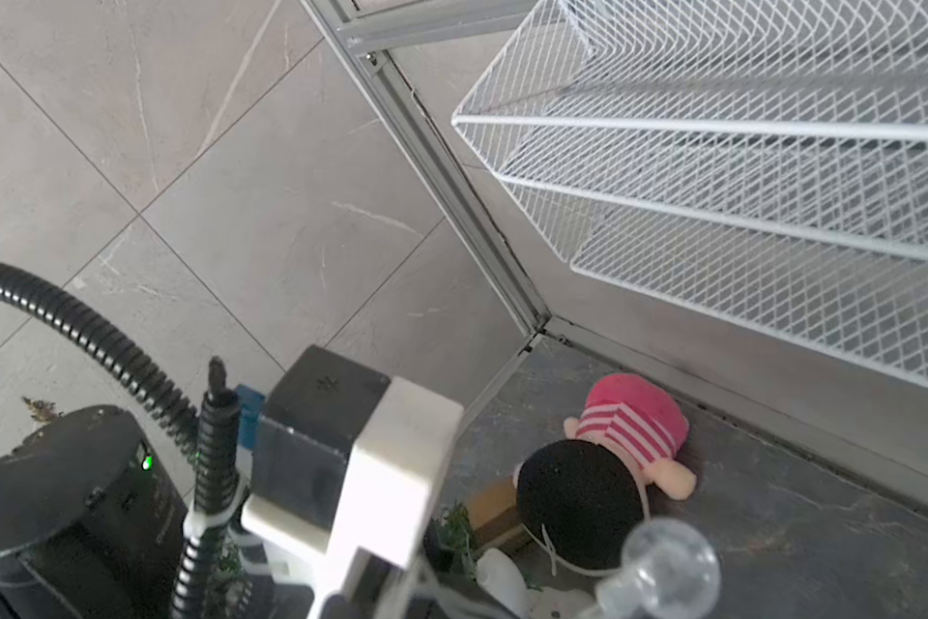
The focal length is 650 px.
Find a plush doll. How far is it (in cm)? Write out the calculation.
Pixel: (585, 478)
Edge pixels: (540, 543), (677, 404)
Size in the image = sqrt((677 - 540)^2 + (543 - 404)^2) = 195 px
Real size ≈ 17.4 cm
Distance = focal length * real size / size in the image = 650 * 17.4 / 195 = 58.0 cm
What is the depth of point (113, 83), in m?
0.618
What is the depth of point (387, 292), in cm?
79.1
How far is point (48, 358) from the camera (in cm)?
64.1
